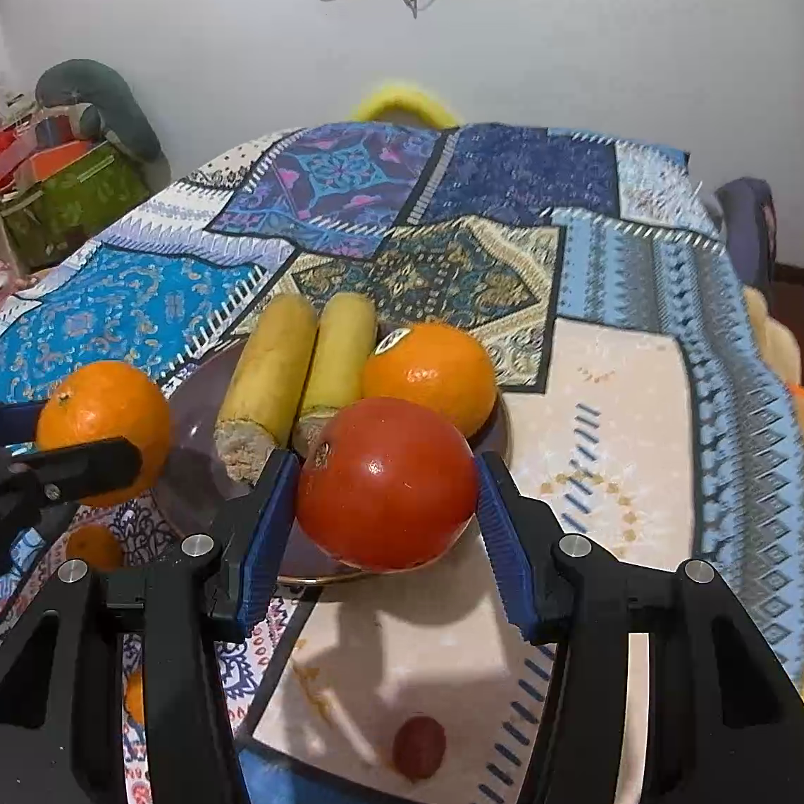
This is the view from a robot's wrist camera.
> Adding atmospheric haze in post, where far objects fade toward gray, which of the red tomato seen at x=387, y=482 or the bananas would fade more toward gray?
the bananas
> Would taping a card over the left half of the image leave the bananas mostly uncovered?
no
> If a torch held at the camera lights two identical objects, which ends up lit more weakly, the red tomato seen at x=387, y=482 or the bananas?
the bananas
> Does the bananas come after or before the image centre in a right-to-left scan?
after
